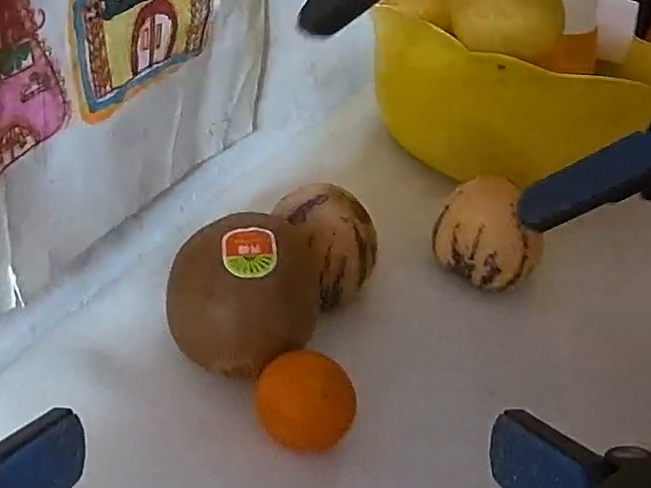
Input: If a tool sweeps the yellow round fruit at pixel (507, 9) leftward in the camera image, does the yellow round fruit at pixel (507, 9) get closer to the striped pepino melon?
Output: yes
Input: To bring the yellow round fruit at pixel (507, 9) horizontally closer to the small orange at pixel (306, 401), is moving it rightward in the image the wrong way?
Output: yes
